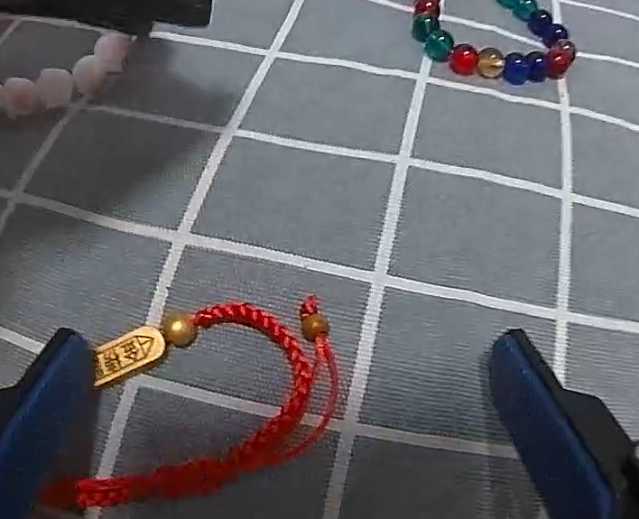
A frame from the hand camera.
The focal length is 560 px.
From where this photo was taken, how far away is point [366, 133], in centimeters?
15.8 centimeters
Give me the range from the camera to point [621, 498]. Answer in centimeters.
7.0 centimeters
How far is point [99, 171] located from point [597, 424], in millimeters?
136 millimeters
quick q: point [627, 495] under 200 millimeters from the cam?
yes
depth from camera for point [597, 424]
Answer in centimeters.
8.5 centimeters
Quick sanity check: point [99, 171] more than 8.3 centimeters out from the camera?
yes
